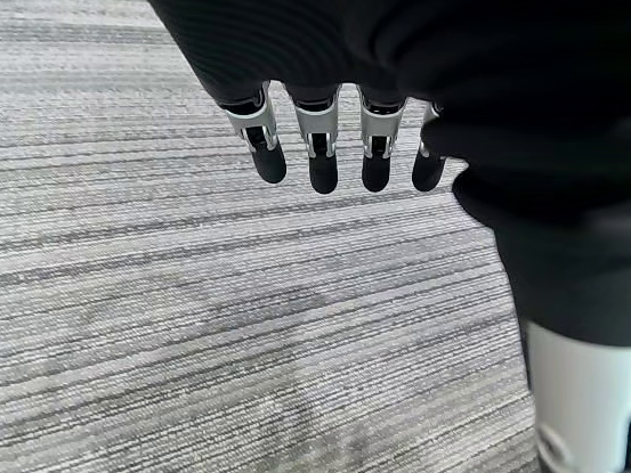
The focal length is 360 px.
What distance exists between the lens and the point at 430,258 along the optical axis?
41.1 cm

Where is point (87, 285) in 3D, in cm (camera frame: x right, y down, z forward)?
(-18.9, 4.2, 31.3)

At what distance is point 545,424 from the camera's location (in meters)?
0.076

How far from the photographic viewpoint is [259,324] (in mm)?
327

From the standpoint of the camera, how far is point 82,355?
11.17 inches

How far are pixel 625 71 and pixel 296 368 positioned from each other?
307mm

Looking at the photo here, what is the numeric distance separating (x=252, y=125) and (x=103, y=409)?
24.9 cm

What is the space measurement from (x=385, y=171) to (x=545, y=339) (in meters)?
0.128

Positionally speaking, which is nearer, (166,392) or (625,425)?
(625,425)

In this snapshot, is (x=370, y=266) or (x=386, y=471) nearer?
(x=386, y=471)

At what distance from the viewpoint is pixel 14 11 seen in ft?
1.531

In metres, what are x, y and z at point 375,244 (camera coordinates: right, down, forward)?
(0.070, 0.009, 0.404)

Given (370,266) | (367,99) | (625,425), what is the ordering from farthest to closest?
(370,266), (367,99), (625,425)

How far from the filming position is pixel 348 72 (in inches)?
3.47

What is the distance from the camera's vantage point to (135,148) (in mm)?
399

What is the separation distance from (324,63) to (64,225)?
33.9 cm

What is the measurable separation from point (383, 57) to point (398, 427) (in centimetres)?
31.8

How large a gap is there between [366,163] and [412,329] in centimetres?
23.3

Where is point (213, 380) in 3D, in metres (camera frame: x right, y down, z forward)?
(-0.082, 0.118, 0.294)

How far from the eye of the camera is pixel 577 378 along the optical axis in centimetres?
6.5

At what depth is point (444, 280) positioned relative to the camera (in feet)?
1.305

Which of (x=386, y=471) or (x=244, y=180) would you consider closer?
(x=386, y=471)

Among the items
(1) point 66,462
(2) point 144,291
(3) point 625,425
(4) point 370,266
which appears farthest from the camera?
(4) point 370,266
